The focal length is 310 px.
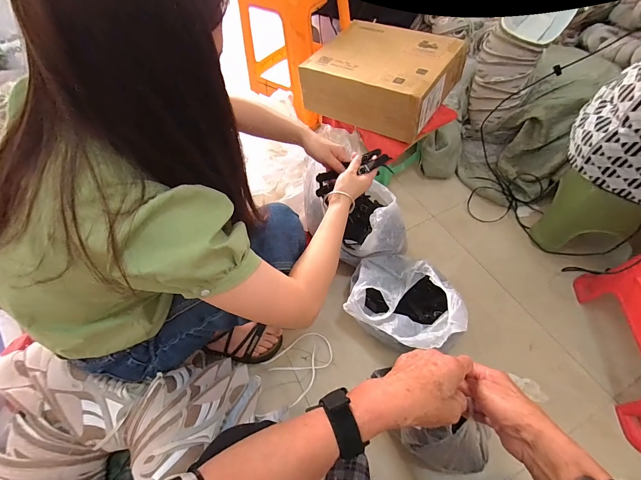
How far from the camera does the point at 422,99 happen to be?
0.770m

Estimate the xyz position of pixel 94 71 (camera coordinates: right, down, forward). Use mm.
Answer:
(-215, -160, 291)

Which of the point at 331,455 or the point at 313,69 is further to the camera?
the point at 313,69

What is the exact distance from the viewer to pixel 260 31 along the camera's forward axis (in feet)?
4.046

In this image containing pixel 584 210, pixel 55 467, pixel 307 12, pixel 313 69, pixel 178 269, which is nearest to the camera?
pixel 178 269

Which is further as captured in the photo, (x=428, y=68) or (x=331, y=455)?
(x=428, y=68)

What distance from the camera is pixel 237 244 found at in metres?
0.390

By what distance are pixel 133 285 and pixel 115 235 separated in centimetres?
6.6

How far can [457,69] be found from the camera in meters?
0.913

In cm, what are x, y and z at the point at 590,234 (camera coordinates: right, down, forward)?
(67.7, -1.4, 76.7)

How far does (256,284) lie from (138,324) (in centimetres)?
22.8

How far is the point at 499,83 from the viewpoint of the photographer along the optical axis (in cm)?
105.9

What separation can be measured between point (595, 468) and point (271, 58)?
62.91 inches

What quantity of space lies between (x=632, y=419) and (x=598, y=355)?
14.1 centimetres

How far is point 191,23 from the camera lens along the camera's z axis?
292 mm

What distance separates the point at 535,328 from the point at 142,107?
91.7cm

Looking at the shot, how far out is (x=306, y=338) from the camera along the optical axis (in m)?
0.790

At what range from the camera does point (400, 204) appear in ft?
3.660

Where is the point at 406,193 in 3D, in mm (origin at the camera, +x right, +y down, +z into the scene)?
(310, -168, 1104)

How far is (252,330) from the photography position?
759 millimetres

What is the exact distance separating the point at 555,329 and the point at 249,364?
2.594 feet

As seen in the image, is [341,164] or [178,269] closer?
[178,269]

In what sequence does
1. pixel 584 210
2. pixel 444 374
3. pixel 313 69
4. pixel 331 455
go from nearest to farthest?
pixel 331 455 → pixel 444 374 → pixel 584 210 → pixel 313 69
